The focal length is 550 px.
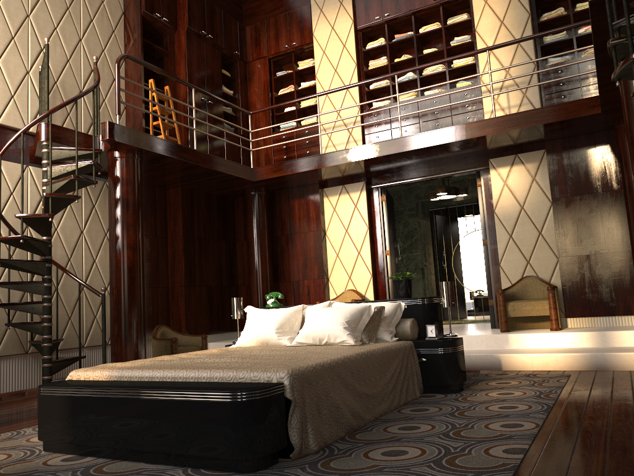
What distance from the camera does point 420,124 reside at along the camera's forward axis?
6588mm

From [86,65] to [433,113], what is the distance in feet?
13.0

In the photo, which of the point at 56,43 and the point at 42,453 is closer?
the point at 42,453

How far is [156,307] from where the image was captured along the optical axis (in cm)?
648

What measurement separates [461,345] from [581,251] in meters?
2.42

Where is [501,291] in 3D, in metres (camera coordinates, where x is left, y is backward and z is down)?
(-1.83, -5.43, 0.53)

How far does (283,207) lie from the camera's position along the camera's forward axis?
724 centimetres

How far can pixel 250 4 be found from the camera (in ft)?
27.5

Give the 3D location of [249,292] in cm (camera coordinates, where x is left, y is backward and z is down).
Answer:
(85, -698, 70)

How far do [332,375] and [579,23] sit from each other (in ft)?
14.1

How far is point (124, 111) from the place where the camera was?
21.0ft

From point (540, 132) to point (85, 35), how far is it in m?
4.92

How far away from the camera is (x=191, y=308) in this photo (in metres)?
6.65

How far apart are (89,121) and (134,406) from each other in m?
4.35

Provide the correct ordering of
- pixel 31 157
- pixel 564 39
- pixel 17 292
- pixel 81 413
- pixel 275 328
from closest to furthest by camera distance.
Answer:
pixel 81 413 < pixel 275 328 < pixel 17 292 < pixel 31 157 < pixel 564 39

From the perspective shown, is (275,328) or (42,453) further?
(275,328)

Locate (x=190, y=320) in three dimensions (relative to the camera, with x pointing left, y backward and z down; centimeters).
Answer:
(152, -661, 99)

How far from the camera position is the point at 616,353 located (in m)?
4.31

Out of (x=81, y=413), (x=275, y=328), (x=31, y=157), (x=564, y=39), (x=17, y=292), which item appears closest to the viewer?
(x=81, y=413)

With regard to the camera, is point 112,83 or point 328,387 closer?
point 328,387

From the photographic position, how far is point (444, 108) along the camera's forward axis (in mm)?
6451

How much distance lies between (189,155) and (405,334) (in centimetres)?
309

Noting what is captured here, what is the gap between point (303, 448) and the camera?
7.72ft
